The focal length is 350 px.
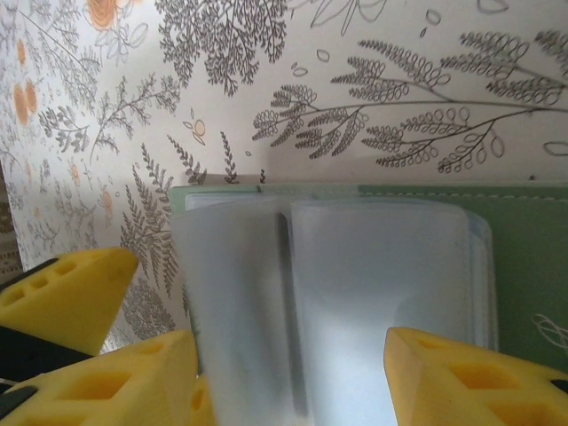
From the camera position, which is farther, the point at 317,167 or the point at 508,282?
the point at 317,167

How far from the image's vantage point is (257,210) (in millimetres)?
127

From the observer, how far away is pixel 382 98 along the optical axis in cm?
10.1

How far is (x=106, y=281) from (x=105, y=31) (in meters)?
0.145

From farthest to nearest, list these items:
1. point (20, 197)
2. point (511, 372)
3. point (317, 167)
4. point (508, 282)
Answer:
point (20, 197) > point (317, 167) > point (508, 282) > point (511, 372)

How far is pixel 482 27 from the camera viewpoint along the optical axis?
82mm

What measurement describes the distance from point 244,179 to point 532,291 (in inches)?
4.15

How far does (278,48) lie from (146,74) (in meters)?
0.093

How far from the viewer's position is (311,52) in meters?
0.114

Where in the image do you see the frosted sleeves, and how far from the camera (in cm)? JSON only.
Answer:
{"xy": [355, 294], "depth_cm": 9.9}

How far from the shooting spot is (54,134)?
0.292 metres

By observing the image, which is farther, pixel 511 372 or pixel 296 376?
pixel 296 376

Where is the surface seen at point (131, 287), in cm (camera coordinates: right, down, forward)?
(-11.1, 5.4, 24.6)

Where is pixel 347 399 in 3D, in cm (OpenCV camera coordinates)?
(1.9, 5.9, 10.8)

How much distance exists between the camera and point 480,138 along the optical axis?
87 mm

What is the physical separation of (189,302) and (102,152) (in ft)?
0.405

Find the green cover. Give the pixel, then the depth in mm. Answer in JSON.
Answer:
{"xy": [533, 240], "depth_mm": 83}

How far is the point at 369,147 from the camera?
0.350ft

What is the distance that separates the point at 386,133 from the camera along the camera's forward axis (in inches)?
4.03
